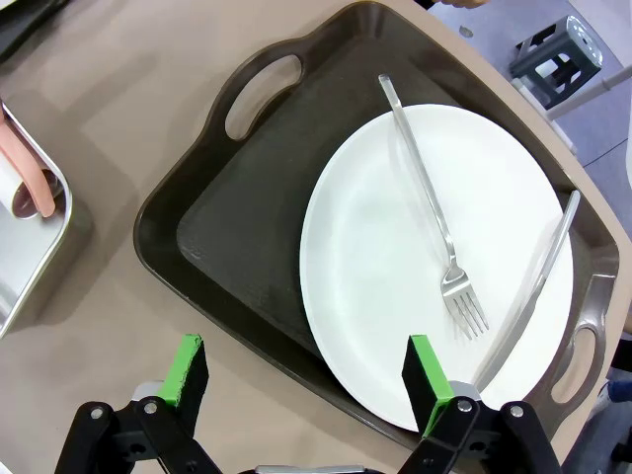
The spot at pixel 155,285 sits 22.8 centimetres from the camera.
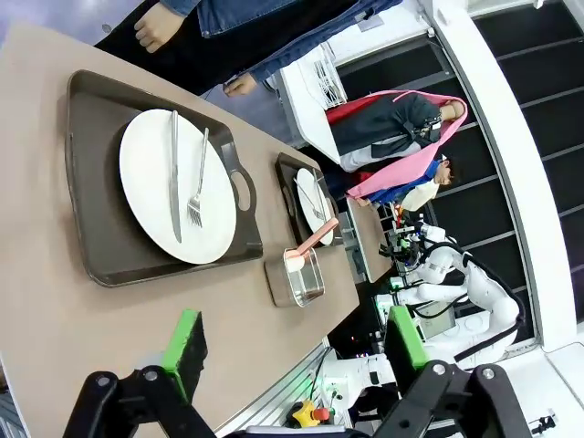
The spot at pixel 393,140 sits 202.1 centimetres from the camera.
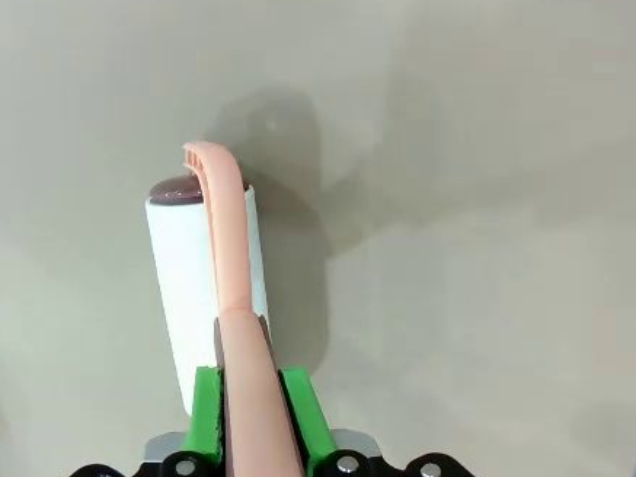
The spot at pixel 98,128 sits 24.6 centimetres from the camera.
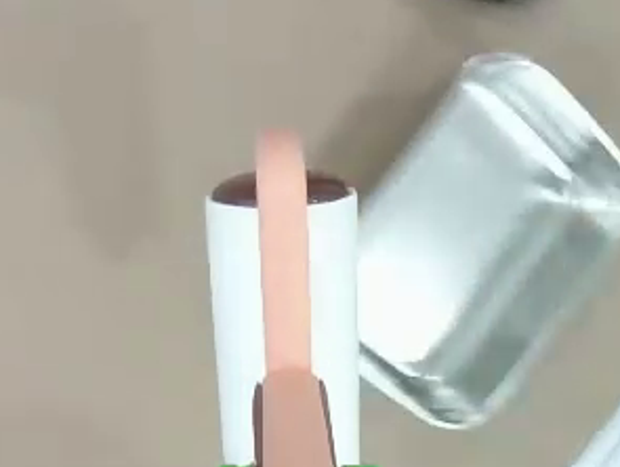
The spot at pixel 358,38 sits 42.3 centimetres from the camera.
